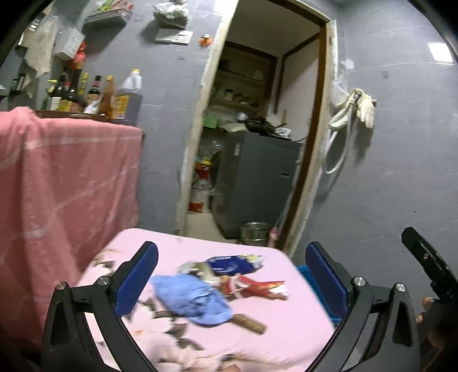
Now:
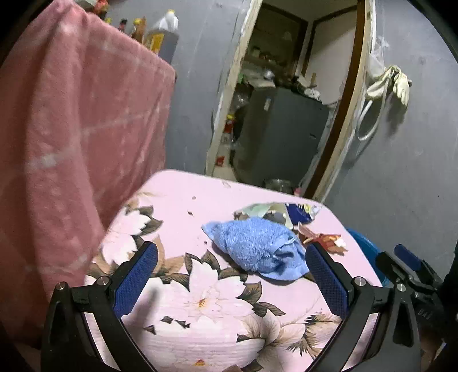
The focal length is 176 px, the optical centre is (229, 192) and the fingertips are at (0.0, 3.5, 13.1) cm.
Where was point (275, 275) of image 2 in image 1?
[196, 319]
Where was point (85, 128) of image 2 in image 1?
[59, 203]
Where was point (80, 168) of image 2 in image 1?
[57, 235]
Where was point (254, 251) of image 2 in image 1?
[175, 300]
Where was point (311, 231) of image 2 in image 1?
[250, 280]
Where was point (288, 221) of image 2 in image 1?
[208, 276]
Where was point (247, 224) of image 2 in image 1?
[173, 279]
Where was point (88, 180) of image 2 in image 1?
[65, 239]
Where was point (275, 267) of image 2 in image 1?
[196, 313]
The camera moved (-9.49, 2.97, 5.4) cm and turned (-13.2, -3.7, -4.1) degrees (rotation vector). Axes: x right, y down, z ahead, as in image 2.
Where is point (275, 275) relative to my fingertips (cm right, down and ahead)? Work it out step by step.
Same point in image 1: (196, 319)
Lens distortion: too large to triangulate
Estimated depth ≈ 18.2 cm
Right of the camera ≈ 5.3 cm
Down from the camera ≈ 9.5 cm
From the fingertips = (right, down, depth) − fingertips = (5.3, 9.5, 18.2) − (0.0, 3.5, 13.1) = (5.3, 6.0, 5.1) cm
Would the fingertips close on that exact spot? no
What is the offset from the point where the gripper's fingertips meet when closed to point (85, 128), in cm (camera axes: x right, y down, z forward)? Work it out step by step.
Same point in image 1: (59, 203)
Lens distortion: too large to triangulate
Estimated depth ≈ 14.5 cm
Right of the camera ≈ -17.1 cm
Down from the camera ≈ -7.7 cm
From the fingertips = (right, down, depth) − fingertips = (-17.1, -7.7, 14.5) − (0.0, 3.5, 13.1) = (-17.1, -11.2, 1.4) cm
Would the fingertips close on that exact spot? no
